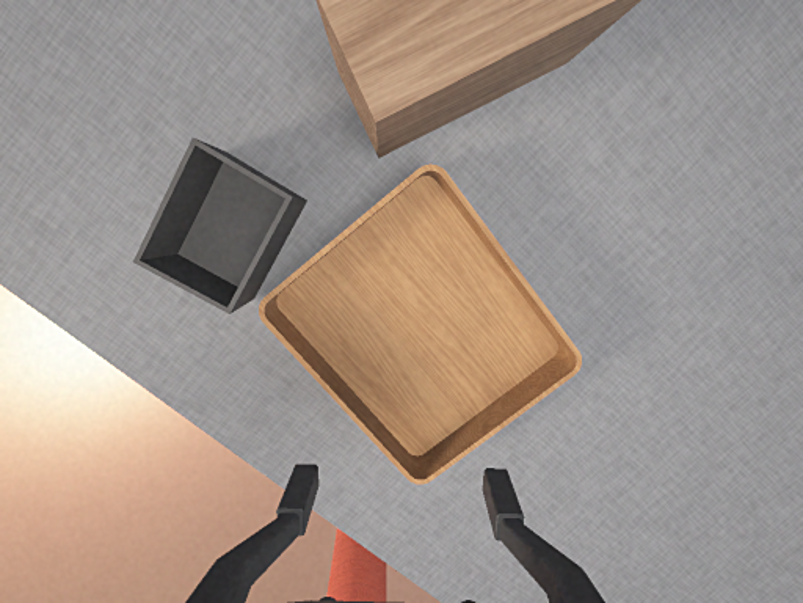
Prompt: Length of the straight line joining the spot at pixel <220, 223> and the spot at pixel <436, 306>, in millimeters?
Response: About 148 mm

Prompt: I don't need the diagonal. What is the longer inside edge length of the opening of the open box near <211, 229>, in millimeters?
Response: About 68 mm

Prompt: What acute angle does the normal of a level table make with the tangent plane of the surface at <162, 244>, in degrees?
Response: About 0°

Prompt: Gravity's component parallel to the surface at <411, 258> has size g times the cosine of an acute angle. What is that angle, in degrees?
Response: About 90°

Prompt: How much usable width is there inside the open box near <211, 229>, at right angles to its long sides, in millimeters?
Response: About 51 mm

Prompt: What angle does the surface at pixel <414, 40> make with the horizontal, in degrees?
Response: About 0°

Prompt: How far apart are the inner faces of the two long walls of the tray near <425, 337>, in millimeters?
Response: About 131 mm

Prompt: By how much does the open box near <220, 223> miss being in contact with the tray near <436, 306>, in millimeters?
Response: About 9 mm

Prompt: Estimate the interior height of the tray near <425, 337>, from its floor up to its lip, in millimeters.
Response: About 27 mm

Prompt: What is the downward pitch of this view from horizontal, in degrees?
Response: About 78°

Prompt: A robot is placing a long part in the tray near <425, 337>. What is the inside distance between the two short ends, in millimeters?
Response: About 153 mm

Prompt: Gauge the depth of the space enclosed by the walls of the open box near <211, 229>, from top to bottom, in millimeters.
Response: About 41 mm

